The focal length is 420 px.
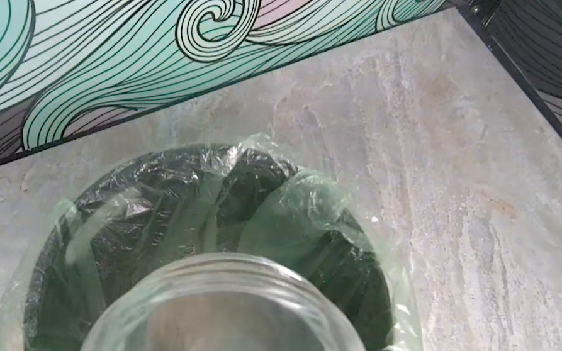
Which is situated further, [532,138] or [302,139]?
[532,138]

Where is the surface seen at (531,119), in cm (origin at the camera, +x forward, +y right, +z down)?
(67.6, 34.6, -6.4)

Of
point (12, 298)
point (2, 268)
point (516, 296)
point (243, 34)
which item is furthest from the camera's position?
point (243, 34)

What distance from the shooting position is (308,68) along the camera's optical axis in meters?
0.658

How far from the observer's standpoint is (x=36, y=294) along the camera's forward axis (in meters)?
0.197

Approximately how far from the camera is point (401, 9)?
715 millimetres

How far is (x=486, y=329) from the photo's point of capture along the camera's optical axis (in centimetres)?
50.5

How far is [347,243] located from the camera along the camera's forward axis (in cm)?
25.5

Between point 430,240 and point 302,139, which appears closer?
point 430,240

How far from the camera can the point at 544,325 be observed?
52.1 centimetres

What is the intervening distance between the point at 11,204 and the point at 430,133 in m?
0.554

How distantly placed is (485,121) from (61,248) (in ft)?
1.987

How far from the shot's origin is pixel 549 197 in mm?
614

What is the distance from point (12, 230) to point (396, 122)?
1.694 feet

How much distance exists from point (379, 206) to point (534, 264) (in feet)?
0.650

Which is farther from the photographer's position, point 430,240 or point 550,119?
point 550,119

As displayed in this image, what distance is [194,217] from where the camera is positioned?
0.282 metres

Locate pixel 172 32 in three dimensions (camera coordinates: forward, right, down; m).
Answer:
(0.535, -0.134, -0.156)

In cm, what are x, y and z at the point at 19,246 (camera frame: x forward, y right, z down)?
(45.0, -30.3, 7.6)

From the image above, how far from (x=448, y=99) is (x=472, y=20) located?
16.5 centimetres

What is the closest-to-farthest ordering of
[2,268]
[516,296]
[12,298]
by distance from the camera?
[12,298]
[2,268]
[516,296]

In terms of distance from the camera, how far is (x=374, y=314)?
24.2 centimetres

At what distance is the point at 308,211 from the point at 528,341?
400 mm
